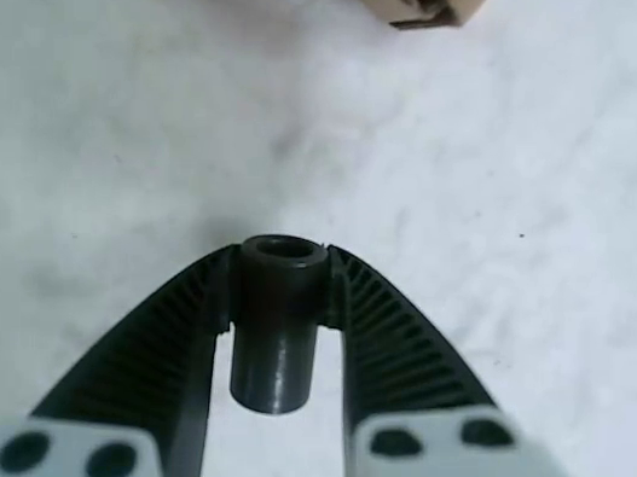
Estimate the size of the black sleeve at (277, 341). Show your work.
True span ≈ 4.0 cm
Endpoints: (274, 414), (283, 236)
Span in pixels = √((283 - 274)² + (414 - 236)²) = 178 px
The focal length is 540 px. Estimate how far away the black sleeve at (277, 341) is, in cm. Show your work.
Depth = focal length × true span / span in pixels = 540 × 4.0 / 178 = 12.1 cm
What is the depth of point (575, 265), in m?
0.154
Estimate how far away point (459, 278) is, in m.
0.153
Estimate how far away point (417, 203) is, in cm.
14.8
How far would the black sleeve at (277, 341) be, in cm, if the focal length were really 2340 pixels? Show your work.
Depth = focal length × true span / span in pixels = 2340 × 4.0 / 178 = 52.6 cm
